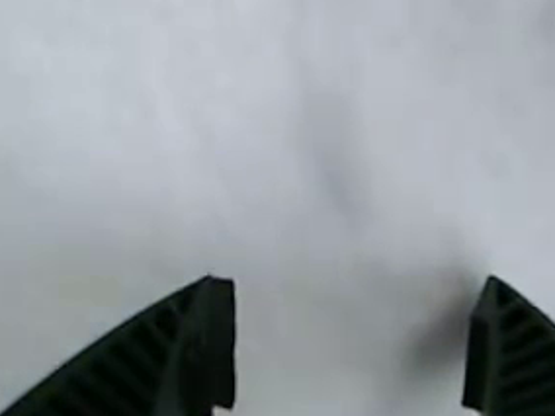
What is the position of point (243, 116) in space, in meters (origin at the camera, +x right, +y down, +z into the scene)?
(-0.005, -0.014, 0.135)

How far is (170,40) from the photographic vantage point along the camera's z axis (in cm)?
13.5

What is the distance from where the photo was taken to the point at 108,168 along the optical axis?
0.139 m

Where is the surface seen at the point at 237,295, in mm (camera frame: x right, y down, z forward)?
(-6, 14, 139)

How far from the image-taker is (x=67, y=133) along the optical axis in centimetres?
13.9

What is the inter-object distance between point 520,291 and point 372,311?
22 millimetres

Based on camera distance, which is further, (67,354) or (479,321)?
(67,354)

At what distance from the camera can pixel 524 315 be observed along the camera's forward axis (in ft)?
0.385

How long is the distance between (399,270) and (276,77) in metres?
0.035

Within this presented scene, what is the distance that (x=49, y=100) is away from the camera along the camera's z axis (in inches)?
5.47

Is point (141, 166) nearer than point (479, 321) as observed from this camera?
No

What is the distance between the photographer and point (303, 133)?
13.4 centimetres

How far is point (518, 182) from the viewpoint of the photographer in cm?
13.1

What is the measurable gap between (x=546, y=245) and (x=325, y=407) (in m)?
0.042

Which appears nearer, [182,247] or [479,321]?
[479,321]

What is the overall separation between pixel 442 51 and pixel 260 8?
0.028m

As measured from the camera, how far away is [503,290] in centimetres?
12.4

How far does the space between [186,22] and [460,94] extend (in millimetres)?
43

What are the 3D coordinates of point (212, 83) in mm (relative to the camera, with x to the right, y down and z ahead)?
(-10, -19, 135)

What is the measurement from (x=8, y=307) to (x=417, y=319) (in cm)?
6.6

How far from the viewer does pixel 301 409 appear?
14.0 centimetres
